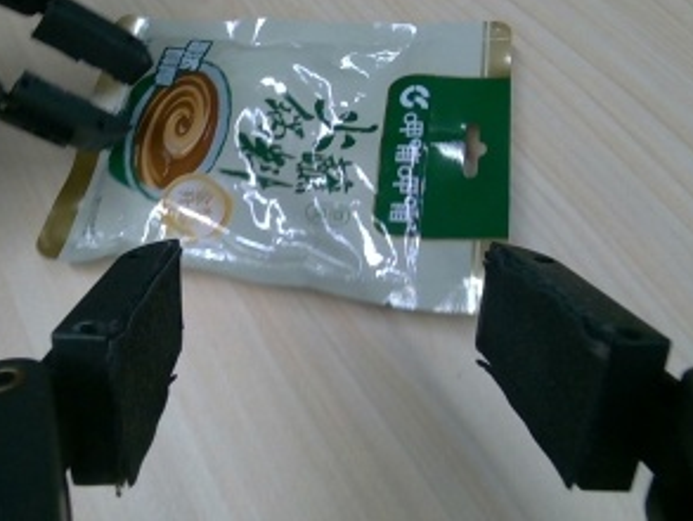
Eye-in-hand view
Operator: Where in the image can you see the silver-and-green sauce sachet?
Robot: column 301, row 140
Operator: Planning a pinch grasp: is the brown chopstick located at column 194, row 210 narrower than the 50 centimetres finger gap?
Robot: not in this picture
